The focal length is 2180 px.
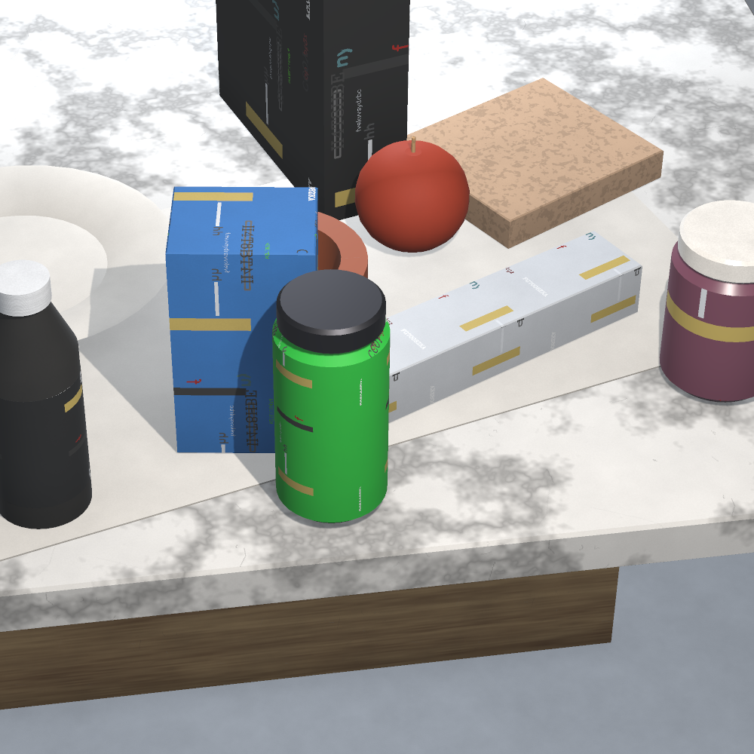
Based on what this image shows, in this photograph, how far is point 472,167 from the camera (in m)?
1.39

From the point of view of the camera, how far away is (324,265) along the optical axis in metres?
1.30

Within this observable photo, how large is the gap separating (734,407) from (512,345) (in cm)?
13.1

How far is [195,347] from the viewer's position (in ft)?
3.78

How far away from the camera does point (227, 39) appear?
1.45 metres

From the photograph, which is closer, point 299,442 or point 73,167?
point 299,442

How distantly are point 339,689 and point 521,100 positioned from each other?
935 mm

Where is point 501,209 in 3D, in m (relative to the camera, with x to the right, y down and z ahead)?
(0.077, -0.104, 1.349)

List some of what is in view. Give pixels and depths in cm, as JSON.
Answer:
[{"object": "box", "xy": [540, 160], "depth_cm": 139.5}]

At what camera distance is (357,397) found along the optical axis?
3.601 feet

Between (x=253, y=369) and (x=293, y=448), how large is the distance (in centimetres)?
6.0

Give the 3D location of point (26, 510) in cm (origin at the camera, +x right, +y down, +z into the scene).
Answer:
(-18.4, 7.0, 114.1)

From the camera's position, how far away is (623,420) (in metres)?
1.23

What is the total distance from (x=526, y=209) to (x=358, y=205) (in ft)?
0.35

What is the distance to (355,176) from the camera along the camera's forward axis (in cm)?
136.1

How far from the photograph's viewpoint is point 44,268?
1.08 metres

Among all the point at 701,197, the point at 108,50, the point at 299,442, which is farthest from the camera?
the point at 108,50
